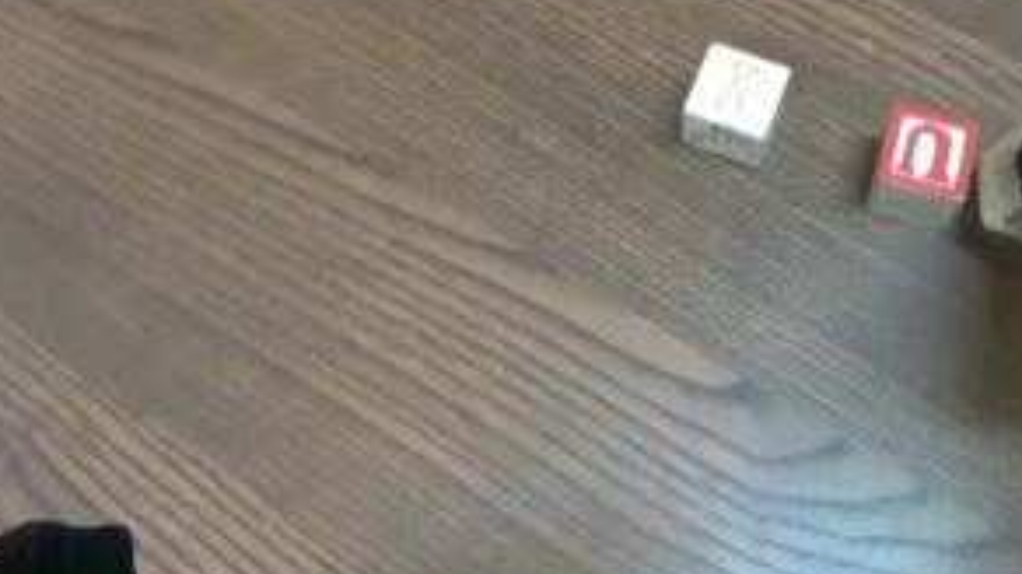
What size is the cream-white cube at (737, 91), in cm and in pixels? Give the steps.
Actual size ≈ 3.5 cm
Opposite edges: (718, 151), (749, 58)
Apparent size = sqrt((749 - 718)^2 + (151 - 58)^2) = 98 px
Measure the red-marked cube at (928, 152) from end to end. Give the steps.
Actual size ≈ 3.8 cm
Opposite edges: (913, 218), (938, 113)
Apparent size = sqrt((938 - 913)^2 + (218 - 113)^2) = 108 px
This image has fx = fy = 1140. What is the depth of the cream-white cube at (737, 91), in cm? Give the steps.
Distance from the camera = focal length * actual size / apparent size = 1140 * 3.5 / 98 = 40.7 cm
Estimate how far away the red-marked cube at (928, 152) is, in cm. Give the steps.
Distance from the camera = focal length * actual size / apparent size = 1140 * 3.8 / 108 = 40.1 cm
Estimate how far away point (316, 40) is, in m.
0.45
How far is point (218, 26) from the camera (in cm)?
44.9
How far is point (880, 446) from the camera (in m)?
0.38
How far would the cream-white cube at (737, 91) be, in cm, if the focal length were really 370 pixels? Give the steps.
Distance from the camera = focal length * actual size / apparent size = 370 * 3.5 / 98 = 13.2 cm
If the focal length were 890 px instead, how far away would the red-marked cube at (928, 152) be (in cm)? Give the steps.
Distance from the camera = focal length * actual size / apparent size = 890 * 3.8 / 108 = 31.3 cm
